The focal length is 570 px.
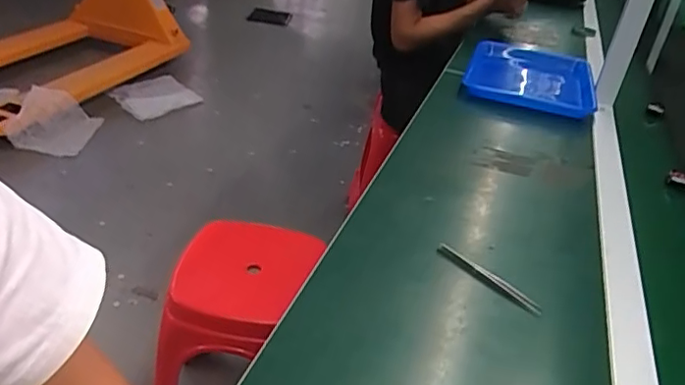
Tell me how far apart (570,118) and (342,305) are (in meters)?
0.68

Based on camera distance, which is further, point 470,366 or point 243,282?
point 243,282

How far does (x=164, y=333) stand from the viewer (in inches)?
37.53

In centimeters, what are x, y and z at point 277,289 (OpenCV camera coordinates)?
(-11.2, 16.5, 98.1)

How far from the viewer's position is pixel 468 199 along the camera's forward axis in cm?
76.5

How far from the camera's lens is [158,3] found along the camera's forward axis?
8.684 feet

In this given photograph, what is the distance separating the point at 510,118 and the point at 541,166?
20.4cm

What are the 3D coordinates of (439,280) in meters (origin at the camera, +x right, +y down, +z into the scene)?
(0.102, 0.093, 0.606)

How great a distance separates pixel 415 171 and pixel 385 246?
0.579 feet

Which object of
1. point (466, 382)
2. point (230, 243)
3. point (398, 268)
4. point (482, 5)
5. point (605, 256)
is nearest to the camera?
point (466, 382)

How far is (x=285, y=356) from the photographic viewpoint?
1.633ft

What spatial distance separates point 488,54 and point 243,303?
723 millimetres

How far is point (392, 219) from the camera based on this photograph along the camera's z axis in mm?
712

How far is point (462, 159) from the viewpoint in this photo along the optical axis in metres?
0.84

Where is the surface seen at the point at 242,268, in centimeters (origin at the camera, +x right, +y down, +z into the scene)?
(-17.7, 13.5, 101.8)

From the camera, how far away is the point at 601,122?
106.2 centimetres

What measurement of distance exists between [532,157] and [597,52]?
742mm

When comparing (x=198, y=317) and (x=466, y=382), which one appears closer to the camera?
(x=466, y=382)

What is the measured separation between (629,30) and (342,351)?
84.0 cm

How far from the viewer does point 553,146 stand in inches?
37.02

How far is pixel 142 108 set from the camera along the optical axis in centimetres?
229.4

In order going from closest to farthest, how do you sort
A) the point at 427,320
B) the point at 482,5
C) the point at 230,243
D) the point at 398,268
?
the point at 427,320, the point at 398,268, the point at 230,243, the point at 482,5
